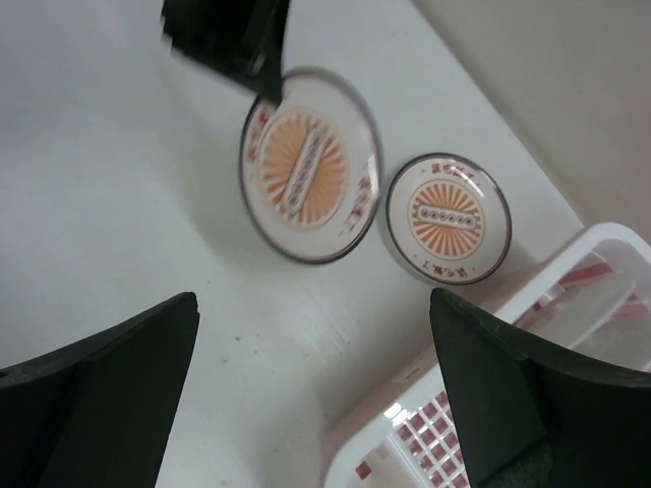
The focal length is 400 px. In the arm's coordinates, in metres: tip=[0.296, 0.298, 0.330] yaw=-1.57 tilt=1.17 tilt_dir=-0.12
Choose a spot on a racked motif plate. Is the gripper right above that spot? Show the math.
Racked motif plate: pixel (449, 218)
Going straight down, the gripper lands at: (250, 340)
Offset right in the picture ≈ 0.251 m
Offset up in the picture ≈ 0.157 m
Picture right, in the arm's axes = (cos(yaw), sin(yaw)) = (cos(-1.57), sin(-1.57)) = (0.001, -1.000)
Picture up, in the arm's axes = (-sin(yaw), cos(yaw)) = (1.000, 0.001)
Move = offset right × picture right + offset up × picture up = 0.251 × (0.001, -1.000) + 0.157 × (1.000, 0.001) = (0.157, -0.251) m
New position = tip + move = (0.296, 0.298) + (0.157, -0.251) = (0.453, 0.047) m
Length of the move = √(0.157² + (-0.251)²) = 0.296 m
Lined up (within 0.02 m)? 0.296 ≥ 0.02, so no
